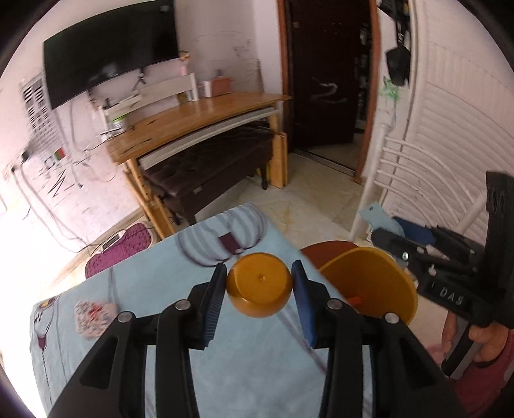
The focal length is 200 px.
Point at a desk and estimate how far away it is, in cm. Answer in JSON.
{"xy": [154, 289], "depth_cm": 23.4}
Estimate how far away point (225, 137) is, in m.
1.242
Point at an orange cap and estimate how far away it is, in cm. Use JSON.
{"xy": [260, 284], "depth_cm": 9.8}
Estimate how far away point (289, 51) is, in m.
1.281
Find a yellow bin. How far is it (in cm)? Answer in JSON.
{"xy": [378, 280], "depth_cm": 39.1}
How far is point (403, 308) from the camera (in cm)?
30.4
